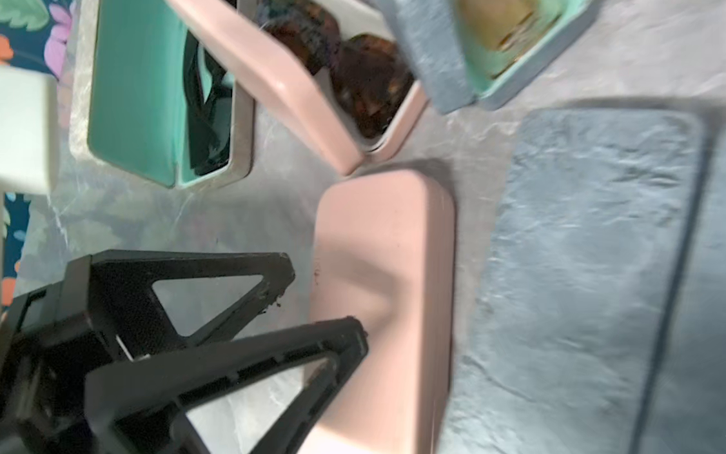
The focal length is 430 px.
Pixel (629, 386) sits 12.1 centimetres from the camera.
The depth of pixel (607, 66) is 18.1 centimetres.
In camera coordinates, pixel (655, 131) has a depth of 13.6 centimetres.
